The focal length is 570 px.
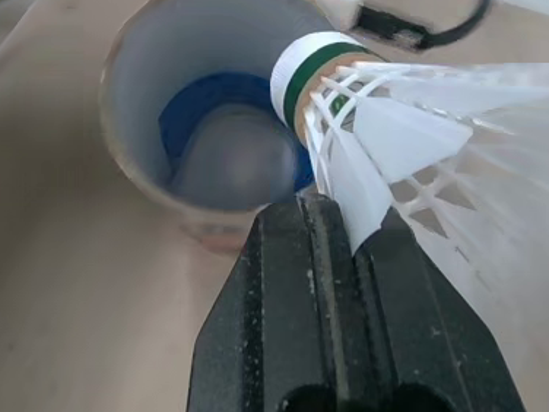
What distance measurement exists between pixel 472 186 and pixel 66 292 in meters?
0.184

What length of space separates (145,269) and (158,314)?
22 mm

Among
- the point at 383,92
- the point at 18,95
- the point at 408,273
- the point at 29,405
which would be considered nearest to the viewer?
the point at 408,273

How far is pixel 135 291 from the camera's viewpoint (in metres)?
0.244

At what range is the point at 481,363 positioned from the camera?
6.2cm

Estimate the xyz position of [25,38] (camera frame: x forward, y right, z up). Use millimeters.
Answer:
(329, -148, 99)

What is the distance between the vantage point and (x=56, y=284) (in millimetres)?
236

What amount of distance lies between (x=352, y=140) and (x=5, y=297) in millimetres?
184

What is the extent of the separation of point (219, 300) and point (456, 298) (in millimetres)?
28

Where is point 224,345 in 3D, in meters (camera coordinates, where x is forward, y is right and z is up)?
(0.064, -0.006, -0.015)

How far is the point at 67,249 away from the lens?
0.811 feet

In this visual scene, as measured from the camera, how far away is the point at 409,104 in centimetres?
9.5

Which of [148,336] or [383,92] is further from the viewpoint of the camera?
[148,336]

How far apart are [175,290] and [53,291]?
0.050 metres

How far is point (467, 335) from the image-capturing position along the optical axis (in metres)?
0.064

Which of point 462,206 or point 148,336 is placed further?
point 148,336

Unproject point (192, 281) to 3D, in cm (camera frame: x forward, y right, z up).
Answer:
(25.4, -3.6, -3.3)

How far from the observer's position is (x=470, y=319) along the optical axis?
0.218 ft

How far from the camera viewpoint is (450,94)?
0.093m

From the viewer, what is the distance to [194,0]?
175 mm

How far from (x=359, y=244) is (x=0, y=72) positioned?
29.5cm

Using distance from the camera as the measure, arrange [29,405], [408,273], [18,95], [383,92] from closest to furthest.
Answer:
1. [408,273]
2. [383,92]
3. [29,405]
4. [18,95]

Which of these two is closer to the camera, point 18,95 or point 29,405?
point 29,405
